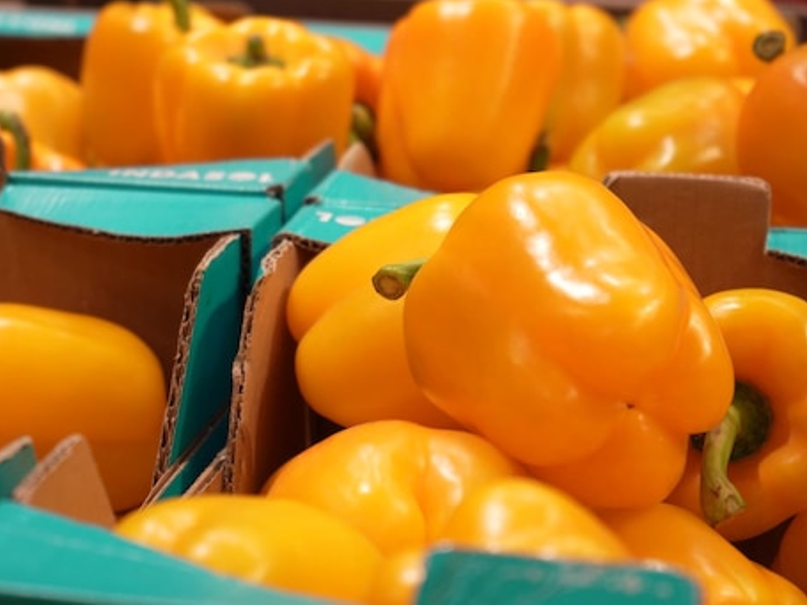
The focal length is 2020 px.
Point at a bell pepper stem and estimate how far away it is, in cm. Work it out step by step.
Location: (729, 449)
Edge pixels: (708, 522), (752, 387)
Span in pixels = √((752 − 708)² + (522 − 387)²) = 142 px
True span ≈ 4.2 cm
Distance = focal length × true span / span in pixels = 2020 × 4.2 / 142 = 59.7 cm
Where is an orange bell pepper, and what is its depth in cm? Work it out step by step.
Location: (566, 337)
Edge pixels: (453, 227), (683, 455)
Span in pixels = √((683 − 453)² + (455 − 227)²) = 324 px
True span ≈ 9.2 cm
Distance = focal length × true span / span in pixels = 2020 × 9.2 / 324 = 57.4 cm
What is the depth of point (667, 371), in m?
0.572
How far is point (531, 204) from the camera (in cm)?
58.7
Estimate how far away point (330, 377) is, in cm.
65.5
